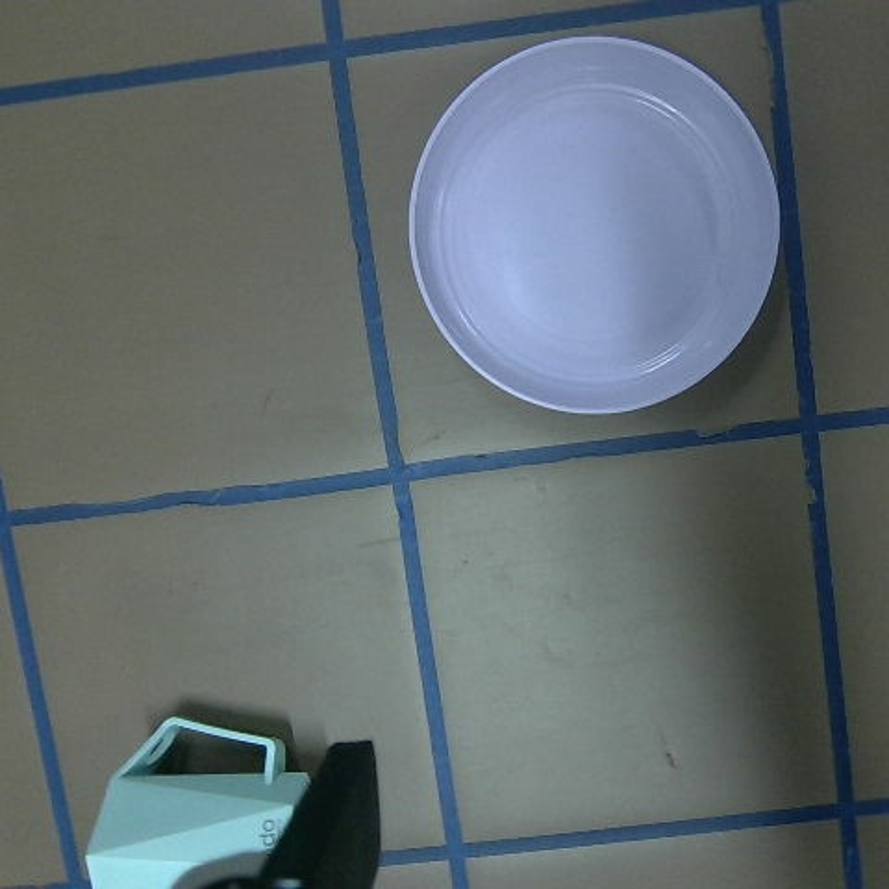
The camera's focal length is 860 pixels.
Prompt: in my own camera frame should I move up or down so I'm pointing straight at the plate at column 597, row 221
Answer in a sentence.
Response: Head up to aim at the plate.

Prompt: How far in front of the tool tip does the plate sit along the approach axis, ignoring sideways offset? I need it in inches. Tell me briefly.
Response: Something like 13.5 inches.

